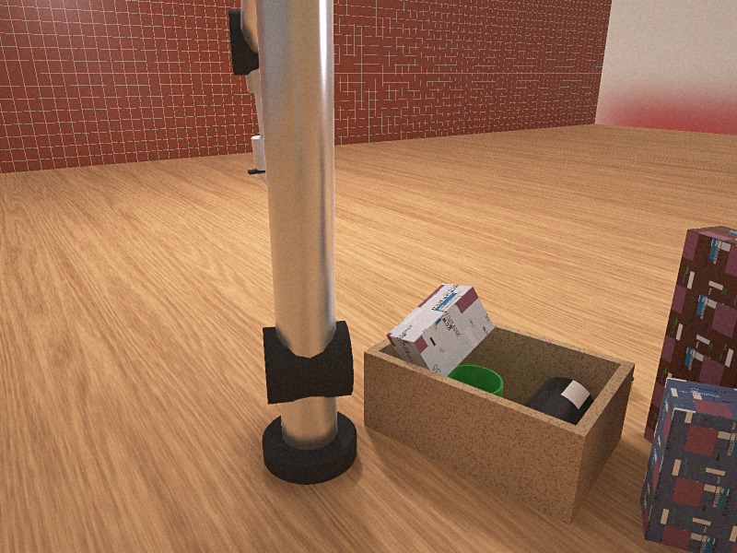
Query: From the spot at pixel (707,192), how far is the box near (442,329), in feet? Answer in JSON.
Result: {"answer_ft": 7.1}
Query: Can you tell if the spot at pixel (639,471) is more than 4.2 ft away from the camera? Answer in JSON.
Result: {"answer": false}
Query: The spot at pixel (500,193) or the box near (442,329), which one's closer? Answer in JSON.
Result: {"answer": "box near (442,329)"}
